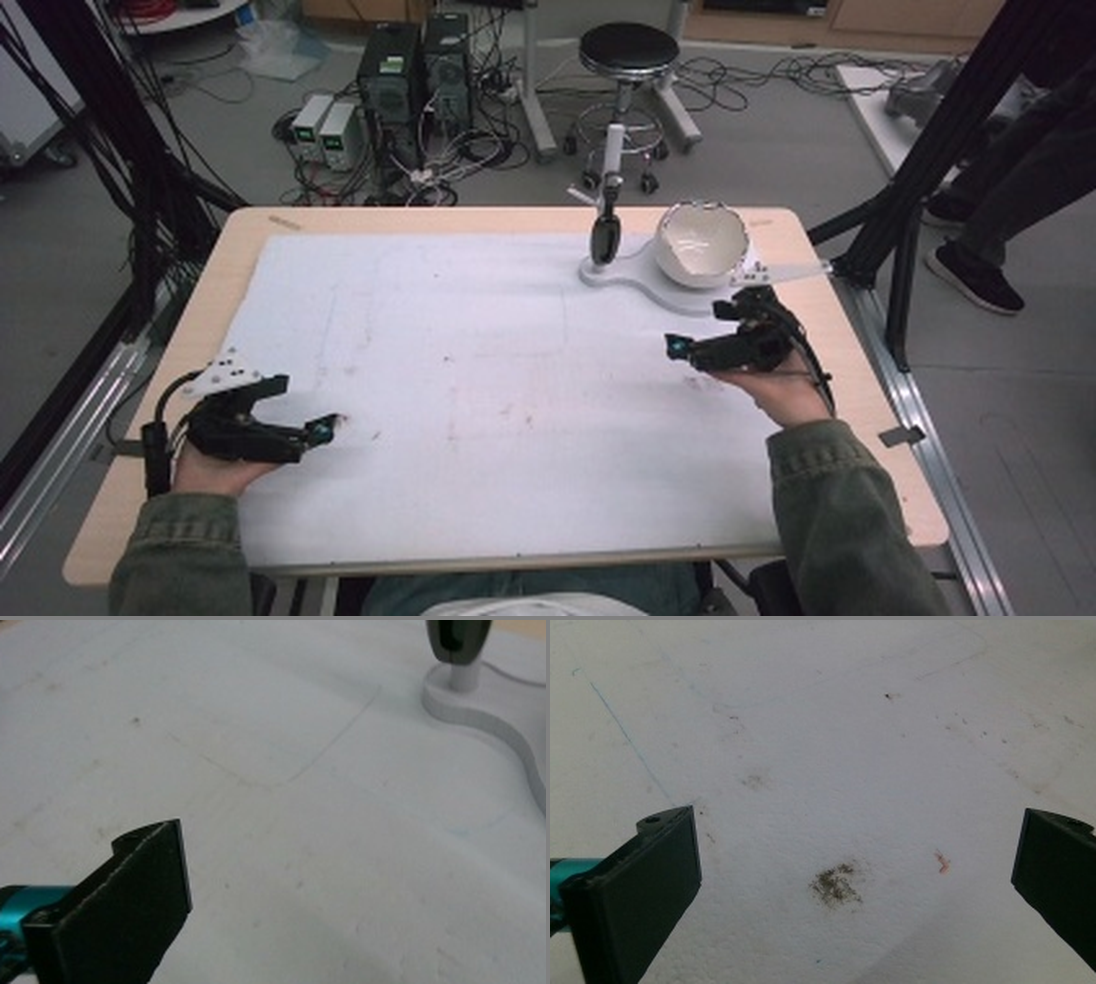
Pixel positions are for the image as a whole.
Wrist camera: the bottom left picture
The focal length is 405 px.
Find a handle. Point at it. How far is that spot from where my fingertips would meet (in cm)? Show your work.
Where the fingertips would meet: pixel (367, 842), depth ≈ 11.2 cm
Handle: pixel (457, 628), depth ≈ 22.7 cm
Forward = object depth - fingertip depth = 22.7 - 11.2 = 11.5 cm
Right of the fingertips ≈ 6.0 cm
Down from the fingertips ≈ -11.4 cm
Total distance = √(forward² + right² + down²) = √(11.5² + 6.0² + (-11.4)²) = 17.3 cm
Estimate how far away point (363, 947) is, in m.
0.21
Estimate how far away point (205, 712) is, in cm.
33.7
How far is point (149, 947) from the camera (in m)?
0.08
